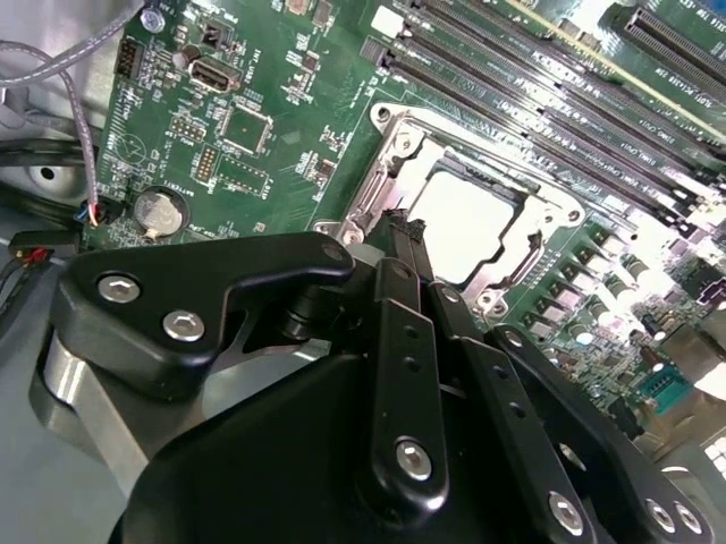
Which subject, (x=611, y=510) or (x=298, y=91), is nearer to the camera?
(x=611, y=510)

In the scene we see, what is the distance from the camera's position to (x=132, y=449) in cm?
6.4

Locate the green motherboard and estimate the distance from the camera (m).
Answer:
[227, 124], 0.176 m

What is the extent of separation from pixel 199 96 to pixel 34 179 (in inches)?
3.75

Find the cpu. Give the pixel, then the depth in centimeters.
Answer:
(465, 221), 18.8 centimeters

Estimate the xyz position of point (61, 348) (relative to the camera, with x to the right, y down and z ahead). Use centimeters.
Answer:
(-4.9, 1.3, 7.2)

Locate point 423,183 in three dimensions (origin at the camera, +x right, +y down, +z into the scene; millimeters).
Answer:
(25, -35, 180)

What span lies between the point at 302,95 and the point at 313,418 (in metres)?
0.134

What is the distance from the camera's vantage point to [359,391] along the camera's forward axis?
8.1 centimetres

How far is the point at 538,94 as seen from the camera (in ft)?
0.545

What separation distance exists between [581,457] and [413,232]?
0.091 m

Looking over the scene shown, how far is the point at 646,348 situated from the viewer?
231mm

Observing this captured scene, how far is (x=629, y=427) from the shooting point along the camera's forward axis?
239 millimetres

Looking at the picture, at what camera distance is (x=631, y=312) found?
0.725 feet

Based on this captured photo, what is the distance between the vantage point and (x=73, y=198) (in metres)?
0.211

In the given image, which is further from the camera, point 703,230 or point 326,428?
point 703,230

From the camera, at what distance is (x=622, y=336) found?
22.9cm

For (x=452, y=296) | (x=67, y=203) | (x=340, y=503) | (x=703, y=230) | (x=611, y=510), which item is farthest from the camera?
(x=67, y=203)

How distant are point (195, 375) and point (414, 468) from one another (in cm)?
3.6
